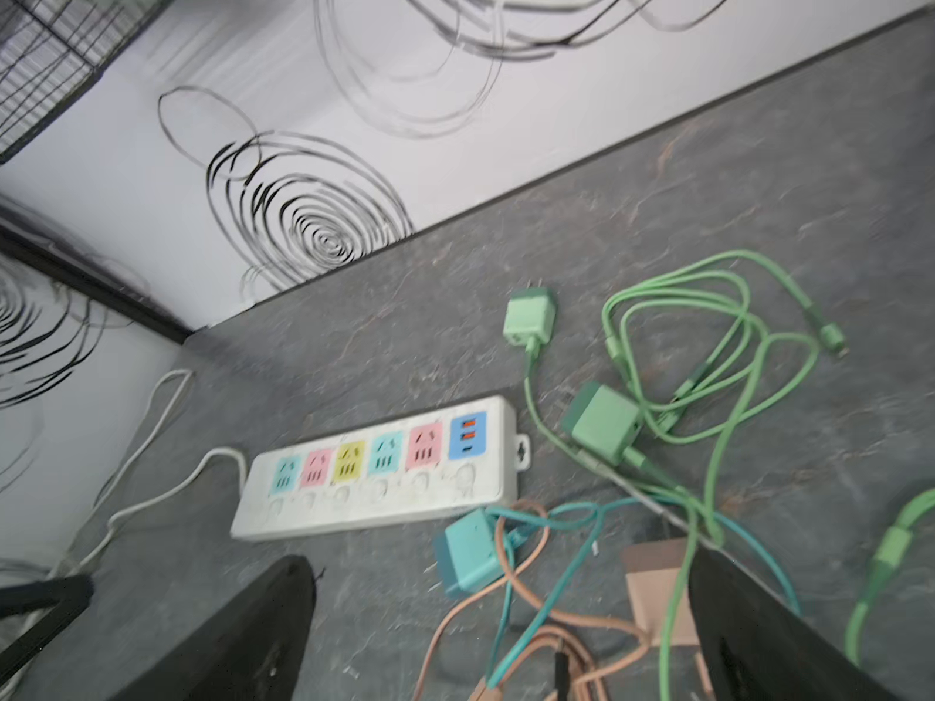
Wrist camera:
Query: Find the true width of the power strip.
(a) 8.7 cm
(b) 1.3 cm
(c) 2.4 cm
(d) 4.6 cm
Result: a
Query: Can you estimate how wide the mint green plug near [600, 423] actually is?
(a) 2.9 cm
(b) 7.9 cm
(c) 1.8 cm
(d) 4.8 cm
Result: d
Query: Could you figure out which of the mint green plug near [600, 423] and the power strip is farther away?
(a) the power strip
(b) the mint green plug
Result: a
